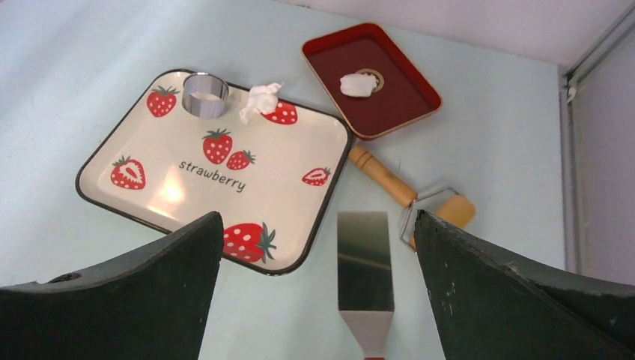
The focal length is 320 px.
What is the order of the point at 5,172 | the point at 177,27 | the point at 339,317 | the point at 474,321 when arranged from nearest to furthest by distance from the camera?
the point at 474,321
the point at 339,317
the point at 5,172
the point at 177,27

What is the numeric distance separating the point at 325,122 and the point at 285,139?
7.0 cm

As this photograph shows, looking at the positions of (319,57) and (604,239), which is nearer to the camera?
(604,239)

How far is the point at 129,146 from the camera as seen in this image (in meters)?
0.499

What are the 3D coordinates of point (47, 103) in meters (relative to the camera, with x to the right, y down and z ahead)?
(-0.461, -0.131, 0.539)

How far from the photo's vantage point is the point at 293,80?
56.8 cm

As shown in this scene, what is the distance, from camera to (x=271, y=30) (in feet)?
2.052

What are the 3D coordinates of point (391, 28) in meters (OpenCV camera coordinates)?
(0.141, -0.301, 0.634)

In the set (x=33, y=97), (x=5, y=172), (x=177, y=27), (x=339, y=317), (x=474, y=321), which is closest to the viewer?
(x=474, y=321)

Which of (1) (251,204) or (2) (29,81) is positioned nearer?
(1) (251,204)

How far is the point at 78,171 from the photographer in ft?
1.578

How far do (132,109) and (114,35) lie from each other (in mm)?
201

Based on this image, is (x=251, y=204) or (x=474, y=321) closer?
(x=474, y=321)

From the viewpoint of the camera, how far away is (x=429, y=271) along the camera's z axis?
130 millimetres

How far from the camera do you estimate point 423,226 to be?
140mm

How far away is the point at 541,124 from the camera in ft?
1.746

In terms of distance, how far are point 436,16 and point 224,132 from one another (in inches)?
17.48

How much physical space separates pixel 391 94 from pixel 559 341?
529mm

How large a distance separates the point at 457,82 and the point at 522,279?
22.43 inches

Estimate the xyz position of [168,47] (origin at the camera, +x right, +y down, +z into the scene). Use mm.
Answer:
(-284, -251, 601)

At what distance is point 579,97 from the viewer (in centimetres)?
57.0

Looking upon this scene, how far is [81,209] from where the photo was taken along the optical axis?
45.4 cm

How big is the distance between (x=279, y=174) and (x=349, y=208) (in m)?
0.115
